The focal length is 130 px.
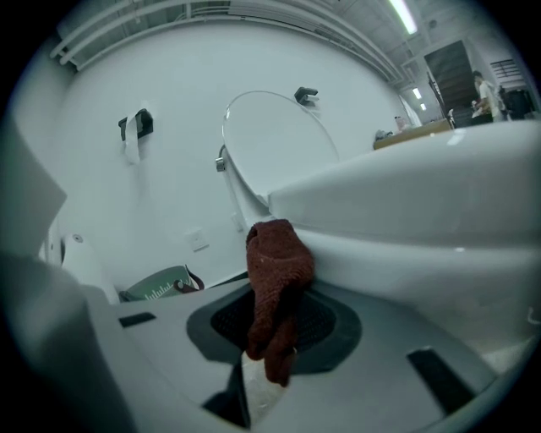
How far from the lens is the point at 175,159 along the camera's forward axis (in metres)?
0.522

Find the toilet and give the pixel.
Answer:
(422, 223)

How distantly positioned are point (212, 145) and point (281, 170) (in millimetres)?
505

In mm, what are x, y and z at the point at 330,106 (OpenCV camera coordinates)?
(484, -966, 857)

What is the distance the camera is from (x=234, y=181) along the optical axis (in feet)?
1.013

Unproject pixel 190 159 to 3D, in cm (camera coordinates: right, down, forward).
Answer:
(-42.8, -29.2, 55.1)

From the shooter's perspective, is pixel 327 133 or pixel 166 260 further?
pixel 166 260

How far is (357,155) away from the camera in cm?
97.7

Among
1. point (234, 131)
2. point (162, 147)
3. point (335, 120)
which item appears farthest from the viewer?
point (335, 120)

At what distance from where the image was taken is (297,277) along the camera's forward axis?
7.5cm

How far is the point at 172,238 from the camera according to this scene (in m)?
0.540

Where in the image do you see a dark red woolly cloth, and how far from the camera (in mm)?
[275,271], 77 mm

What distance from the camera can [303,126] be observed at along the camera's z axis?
1.246 feet

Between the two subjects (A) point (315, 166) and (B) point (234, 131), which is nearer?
(B) point (234, 131)

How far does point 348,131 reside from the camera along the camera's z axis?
938mm

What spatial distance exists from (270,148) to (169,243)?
0.647 meters

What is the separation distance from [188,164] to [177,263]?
513mm

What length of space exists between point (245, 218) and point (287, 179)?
0.145 metres

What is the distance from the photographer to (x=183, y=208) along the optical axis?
1.821ft
